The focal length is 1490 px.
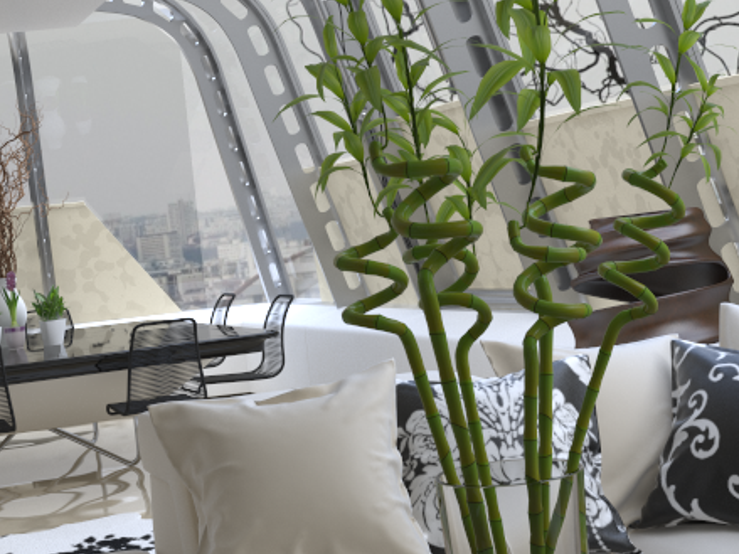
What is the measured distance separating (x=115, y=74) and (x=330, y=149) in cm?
238

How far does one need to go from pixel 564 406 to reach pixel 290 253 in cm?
856

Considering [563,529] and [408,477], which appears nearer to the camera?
[563,529]

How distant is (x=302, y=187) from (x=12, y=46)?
109 inches

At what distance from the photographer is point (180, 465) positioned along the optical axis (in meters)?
3.52

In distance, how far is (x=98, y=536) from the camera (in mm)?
6798

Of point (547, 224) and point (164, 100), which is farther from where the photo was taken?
point (164, 100)

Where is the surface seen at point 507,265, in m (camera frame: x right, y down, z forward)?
(0.78, -0.07, 8.47)

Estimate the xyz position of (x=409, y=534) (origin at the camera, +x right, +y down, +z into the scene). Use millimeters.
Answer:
(89, 575, 3364)

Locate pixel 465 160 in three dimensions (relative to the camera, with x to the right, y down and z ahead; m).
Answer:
(0.14, -0.17, 2.16)

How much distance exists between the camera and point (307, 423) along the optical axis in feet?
11.3

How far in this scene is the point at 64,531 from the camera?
7003 mm

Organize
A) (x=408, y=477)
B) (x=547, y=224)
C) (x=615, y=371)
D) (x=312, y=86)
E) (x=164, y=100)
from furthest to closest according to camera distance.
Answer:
(x=164, y=100), (x=312, y=86), (x=615, y=371), (x=408, y=477), (x=547, y=224)

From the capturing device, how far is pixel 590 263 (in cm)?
538

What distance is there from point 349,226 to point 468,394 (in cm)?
836

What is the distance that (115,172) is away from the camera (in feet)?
39.5

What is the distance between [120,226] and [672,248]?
760cm

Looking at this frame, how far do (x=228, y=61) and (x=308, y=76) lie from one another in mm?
1587

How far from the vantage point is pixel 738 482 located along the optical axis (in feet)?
11.6

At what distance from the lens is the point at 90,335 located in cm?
969

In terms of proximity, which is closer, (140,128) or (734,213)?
(734,213)

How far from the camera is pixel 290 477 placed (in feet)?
11.0

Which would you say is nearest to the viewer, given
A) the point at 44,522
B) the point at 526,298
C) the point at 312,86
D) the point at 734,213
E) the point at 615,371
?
the point at 526,298
